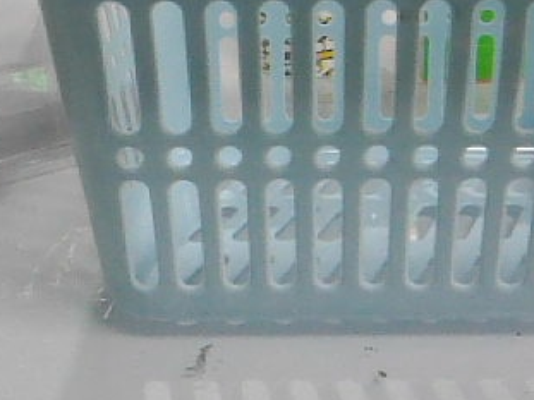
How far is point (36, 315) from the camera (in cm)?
38.3
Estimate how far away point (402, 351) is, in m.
0.361
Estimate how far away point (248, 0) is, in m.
0.297
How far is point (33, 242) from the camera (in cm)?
44.0
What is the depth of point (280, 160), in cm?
32.8
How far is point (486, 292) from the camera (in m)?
0.355
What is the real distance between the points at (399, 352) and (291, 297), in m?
0.052
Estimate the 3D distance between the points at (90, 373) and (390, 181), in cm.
14.7
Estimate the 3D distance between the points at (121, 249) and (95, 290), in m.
0.063
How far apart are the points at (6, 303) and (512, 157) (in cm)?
24.1
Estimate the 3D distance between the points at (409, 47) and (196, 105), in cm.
8.2
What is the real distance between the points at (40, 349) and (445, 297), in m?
0.174
